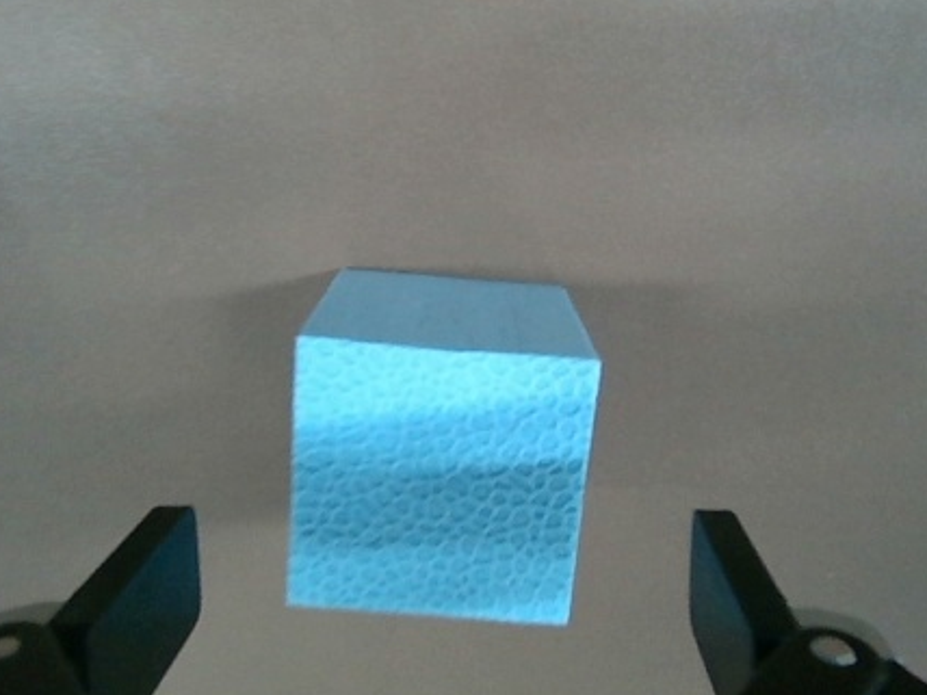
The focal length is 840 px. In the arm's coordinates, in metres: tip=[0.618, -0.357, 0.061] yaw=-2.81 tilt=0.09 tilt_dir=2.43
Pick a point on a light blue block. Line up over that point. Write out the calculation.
Light blue block: pixel (438, 451)
Where the gripper would land: (444, 543)
Offset right in the picture ≈ 0.000 m
Offset up in the picture ≈ 0.020 m
Picture right, in the arm's axes = (cos(yaw), sin(yaw)) = (cos(-2.81), sin(-2.81)) = (-0.946, -0.326)
Picture up, in the arm's axes = (-sin(yaw), cos(yaw)) = (0.326, -0.946)
Move = offset right · picture right + offset up · picture up = 0.000 · (-0.946, -0.326) + 0.020 · (0.326, -0.946) = (0.007, -0.019) m
Goal = tip + move = (0.618, -0.357) + (0.007, -0.019) = (0.625, -0.376) m
Length of the move = √(0.007² + (-0.019)²) = 0.02025 m
Already lined up (within 0.02 m)? 0.02025 ≥ 0.02, so no
